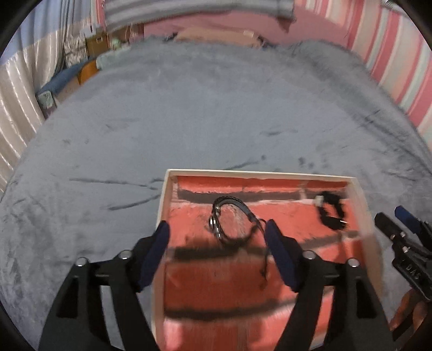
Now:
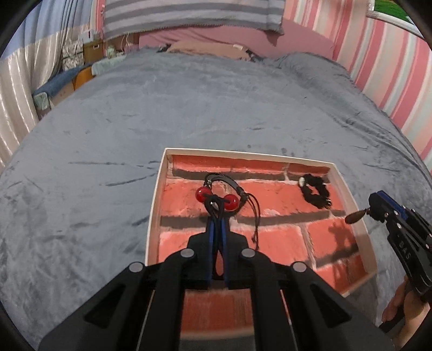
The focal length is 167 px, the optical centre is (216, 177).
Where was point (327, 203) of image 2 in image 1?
[341, 225]
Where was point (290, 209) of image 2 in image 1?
[304, 235]
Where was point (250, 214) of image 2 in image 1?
[260, 243]
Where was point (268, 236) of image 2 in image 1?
hidden
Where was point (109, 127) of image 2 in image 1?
[109, 135]
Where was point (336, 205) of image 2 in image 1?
[351, 225]
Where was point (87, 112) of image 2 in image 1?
[87, 116]
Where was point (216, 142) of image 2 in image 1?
[226, 153]
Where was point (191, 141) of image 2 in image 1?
[199, 152]
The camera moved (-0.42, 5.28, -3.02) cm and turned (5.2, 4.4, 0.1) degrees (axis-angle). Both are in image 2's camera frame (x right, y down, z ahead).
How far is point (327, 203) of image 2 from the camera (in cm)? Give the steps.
In image 1: (341, 225)
Lens distortion: too large to triangulate
Estimated depth: about 24.8 cm
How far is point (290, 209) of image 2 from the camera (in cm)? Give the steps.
In image 1: (304, 235)
Lens distortion: too large to triangulate
Estimated depth: about 24.2 cm
